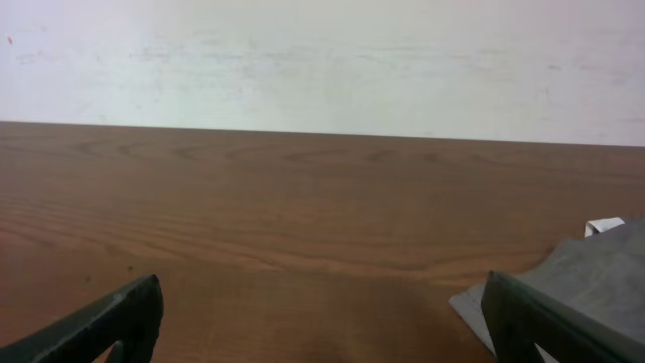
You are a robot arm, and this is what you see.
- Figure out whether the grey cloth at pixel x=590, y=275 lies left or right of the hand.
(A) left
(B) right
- (B) right
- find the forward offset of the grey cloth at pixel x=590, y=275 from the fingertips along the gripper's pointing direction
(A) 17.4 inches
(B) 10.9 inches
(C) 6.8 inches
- (C) 6.8 inches
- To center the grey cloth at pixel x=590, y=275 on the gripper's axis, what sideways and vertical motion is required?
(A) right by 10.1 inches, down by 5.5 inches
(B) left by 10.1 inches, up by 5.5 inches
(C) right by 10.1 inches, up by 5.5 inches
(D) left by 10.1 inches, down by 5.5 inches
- (A) right by 10.1 inches, down by 5.5 inches
